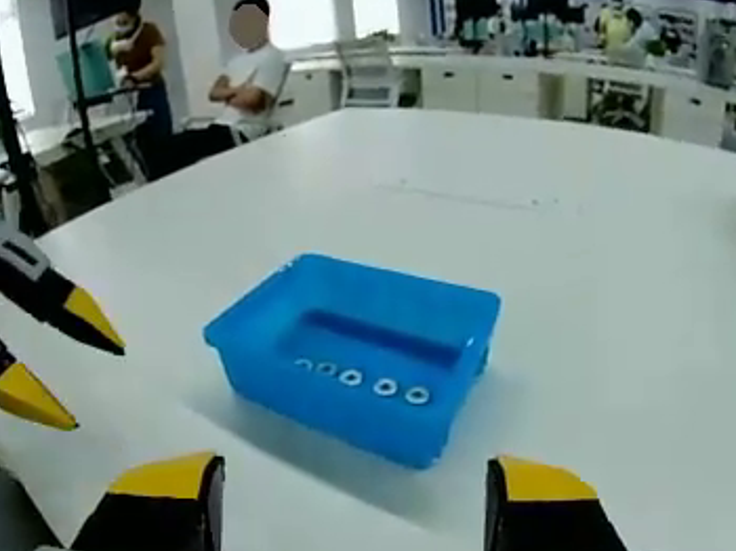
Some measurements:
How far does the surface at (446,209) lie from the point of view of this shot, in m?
0.558m.

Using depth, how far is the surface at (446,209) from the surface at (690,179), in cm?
46.9cm.

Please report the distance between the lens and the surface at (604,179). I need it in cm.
62.0cm.

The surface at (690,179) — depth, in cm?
60.8cm.

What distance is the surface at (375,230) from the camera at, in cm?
51.7cm.

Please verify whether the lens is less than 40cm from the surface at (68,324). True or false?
True.

